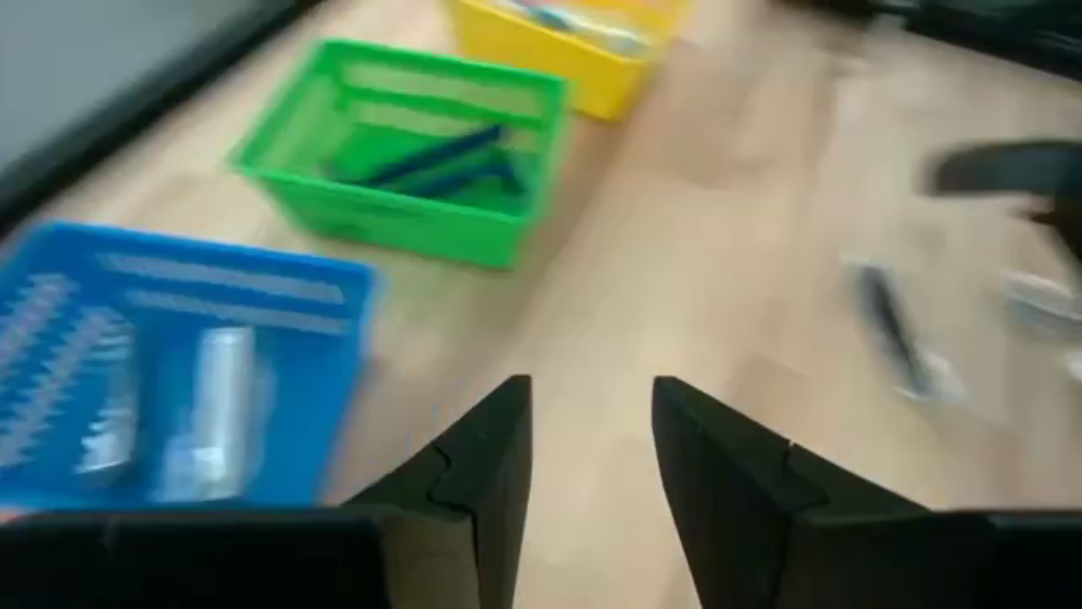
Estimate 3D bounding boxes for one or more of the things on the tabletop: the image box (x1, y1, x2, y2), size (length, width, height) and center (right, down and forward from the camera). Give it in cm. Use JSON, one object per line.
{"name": "clear plastic object", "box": [159, 328, 274, 502], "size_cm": [7.5, 3.9, 1.6], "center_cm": [-14.5, 4.8, 24.6]}
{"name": "green plastic bin", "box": [232, 41, 568, 267], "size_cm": [15.2, 11.4, 5.5], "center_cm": [-6.7, -8.1, 30.9]}

